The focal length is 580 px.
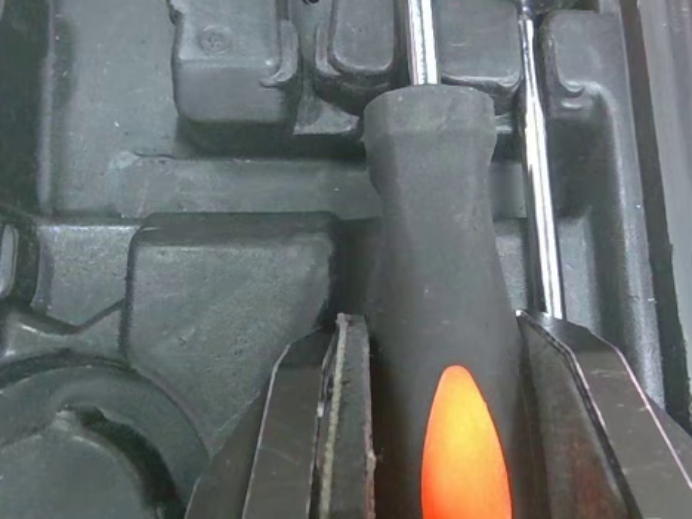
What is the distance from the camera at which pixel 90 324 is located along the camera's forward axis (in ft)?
0.342

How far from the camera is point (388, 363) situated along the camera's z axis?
0.081 m

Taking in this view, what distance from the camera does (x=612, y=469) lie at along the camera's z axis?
0.060 meters

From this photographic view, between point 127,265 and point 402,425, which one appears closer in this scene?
point 402,425

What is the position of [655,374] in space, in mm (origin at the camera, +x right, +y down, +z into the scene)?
(54, 20, 96)

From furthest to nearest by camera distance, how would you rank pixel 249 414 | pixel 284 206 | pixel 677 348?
pixel 284 206, pixel 677 348, pixel 249 414

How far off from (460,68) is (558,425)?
69 millimetres

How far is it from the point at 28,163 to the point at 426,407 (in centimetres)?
9.2

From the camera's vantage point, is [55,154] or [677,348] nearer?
[677,348]

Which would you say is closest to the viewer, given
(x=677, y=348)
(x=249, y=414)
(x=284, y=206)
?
(x=249, y=414)

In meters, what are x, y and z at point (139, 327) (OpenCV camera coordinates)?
(-0.035, 0.012, 0.101)

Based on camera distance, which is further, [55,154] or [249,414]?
[55,154]

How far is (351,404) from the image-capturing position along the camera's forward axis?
7.3 cm

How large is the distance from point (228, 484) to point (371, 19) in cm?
8.7

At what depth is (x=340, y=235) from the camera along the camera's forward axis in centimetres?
10.6

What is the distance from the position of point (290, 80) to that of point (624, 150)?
0.211ft

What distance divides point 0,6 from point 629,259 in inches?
5.01

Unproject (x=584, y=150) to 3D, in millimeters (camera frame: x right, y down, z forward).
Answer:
(47, -22, 112)

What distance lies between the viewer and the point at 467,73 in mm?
110

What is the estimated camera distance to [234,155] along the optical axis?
11.9 cm

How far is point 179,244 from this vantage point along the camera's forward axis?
0.103 metres

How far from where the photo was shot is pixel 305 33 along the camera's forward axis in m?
0.119

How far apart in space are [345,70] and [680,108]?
0.209 feet
